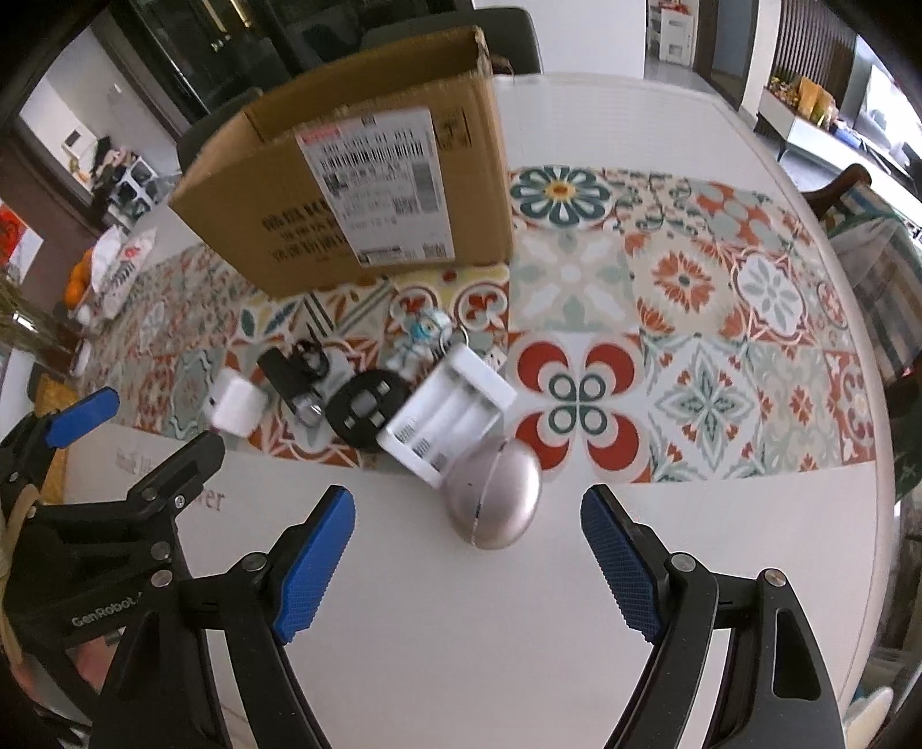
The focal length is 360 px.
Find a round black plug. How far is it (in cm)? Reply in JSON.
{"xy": [369, 409], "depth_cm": 21.1}
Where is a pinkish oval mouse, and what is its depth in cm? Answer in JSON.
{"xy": [496, 499], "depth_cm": 17.8}
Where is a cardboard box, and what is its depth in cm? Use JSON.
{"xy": [369, 190], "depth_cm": 18.3}
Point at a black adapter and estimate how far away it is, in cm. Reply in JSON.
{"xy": [288, 375], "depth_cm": 23.4}
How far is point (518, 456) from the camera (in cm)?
18.6
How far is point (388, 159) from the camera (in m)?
0.161
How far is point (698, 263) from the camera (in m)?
0.229
